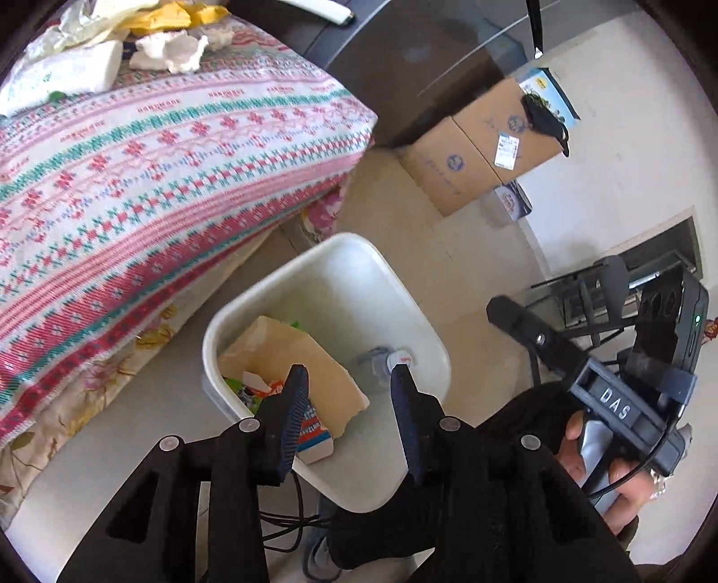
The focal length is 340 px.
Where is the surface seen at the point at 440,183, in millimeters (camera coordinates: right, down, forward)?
(356, -515, 1133)

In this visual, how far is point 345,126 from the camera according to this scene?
0.298m

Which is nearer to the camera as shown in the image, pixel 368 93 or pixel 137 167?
pixel 137 167

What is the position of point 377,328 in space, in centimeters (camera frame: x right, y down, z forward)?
(3.2, 3.2, 44.0)

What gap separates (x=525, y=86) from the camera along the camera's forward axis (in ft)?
2.650

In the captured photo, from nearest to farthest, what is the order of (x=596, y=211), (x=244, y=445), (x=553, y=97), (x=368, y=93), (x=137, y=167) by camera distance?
(x=244, y=445), (x=137, y=167), (x=368, y=93), (x=553, y=97), (x=596, y=211)

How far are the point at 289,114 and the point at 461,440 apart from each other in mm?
319

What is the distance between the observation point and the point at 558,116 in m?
0.845

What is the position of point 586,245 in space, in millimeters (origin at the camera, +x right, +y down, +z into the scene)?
(2317, -618, 2255)

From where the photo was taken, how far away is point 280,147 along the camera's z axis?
9.21 inches

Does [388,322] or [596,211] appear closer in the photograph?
[388,322]

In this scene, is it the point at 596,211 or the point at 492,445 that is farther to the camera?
the point at 596,211

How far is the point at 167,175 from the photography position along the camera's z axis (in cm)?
16.3

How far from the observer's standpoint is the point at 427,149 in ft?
3.424

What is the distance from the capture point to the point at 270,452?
6.4 cm

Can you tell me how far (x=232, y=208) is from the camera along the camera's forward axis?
0.619 feet

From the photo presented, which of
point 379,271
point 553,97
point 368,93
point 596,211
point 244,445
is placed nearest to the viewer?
point 244,445

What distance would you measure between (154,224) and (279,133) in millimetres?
153

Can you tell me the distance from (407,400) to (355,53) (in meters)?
0.574

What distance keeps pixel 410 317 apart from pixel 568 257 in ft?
9.811

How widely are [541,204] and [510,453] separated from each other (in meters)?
3.020

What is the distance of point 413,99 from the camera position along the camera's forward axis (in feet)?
2.249

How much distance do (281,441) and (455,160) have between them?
1237 millimetres
